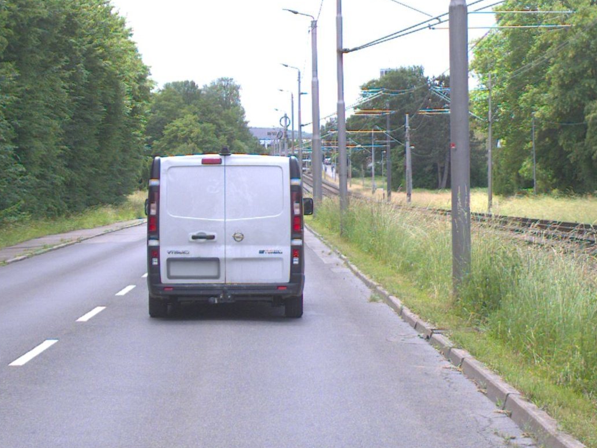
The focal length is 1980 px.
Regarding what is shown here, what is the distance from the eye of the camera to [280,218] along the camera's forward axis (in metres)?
22.2

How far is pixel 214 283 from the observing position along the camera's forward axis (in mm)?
22115

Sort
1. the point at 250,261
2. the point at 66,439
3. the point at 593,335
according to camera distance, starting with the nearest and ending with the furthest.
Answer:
the point at 66,439 → the point at 593,335 → the point at 250,261

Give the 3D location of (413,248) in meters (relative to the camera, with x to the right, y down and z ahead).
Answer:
(2.01, 0.43, 34.37)

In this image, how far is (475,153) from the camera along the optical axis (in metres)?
22.9

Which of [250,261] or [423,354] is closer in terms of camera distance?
[423,354]

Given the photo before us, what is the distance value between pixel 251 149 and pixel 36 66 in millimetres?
52006

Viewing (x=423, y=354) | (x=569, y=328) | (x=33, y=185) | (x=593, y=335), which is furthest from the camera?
(x=33, y=185)

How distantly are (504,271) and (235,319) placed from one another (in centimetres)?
326

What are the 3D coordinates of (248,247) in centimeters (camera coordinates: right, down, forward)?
(-55, 26, 2219)

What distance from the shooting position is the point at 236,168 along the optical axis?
22.3 metres

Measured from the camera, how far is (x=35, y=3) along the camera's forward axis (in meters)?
74.8

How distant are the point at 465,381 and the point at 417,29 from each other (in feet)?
134

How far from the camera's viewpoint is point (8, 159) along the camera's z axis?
71.4 meters

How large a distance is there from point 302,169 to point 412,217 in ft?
44.7

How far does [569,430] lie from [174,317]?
1145 centimetres

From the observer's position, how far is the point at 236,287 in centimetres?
2207

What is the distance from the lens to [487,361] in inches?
646

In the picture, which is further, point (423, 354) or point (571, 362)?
point (423, 354)

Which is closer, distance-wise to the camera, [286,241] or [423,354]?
[423,354]

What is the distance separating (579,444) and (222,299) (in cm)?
1124

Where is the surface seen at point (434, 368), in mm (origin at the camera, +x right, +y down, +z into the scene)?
(1136, 1199, 16493)

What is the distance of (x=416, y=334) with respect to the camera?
67.4 ft
